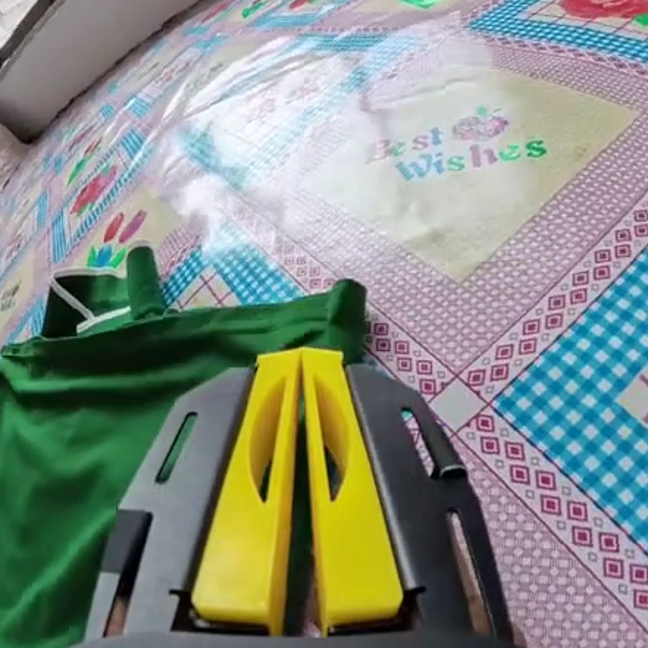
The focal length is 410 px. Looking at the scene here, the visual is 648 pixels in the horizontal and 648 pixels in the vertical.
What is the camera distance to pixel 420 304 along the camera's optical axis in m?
0.245

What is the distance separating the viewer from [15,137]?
6.384 feet

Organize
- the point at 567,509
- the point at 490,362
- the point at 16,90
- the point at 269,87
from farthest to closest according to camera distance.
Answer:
the point at 16,90 > the point at 269,87 > the point at 490,362 > the point at 567,509

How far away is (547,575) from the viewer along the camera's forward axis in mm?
143

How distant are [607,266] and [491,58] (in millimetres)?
260

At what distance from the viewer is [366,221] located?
0.303 meters

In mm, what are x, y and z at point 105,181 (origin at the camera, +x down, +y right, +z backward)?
(-284, -421, -713)

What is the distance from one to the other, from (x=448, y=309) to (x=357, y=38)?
1.466 feet

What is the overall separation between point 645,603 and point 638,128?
0.941 ft

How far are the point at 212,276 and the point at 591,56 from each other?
1.301 feet

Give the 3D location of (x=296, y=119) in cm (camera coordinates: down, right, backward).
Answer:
(-23.2, -3.0, -43.9)

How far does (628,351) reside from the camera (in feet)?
0.562

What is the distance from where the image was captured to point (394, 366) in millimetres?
234

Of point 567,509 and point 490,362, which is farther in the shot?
point 490,362

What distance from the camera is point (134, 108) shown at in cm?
90.3

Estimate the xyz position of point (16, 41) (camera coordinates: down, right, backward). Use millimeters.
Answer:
(-1701, -1749, -1687)

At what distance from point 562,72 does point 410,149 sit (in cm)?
15.4

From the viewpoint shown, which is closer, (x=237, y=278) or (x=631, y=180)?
(x=631, y=180)

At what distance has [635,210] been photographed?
7.91 inches

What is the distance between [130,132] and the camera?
79.6 cm

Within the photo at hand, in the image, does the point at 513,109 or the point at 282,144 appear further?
the point at 282,144

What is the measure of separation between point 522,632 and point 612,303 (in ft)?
0.544

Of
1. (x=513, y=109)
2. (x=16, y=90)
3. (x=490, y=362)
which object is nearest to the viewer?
(x=490, y=362)
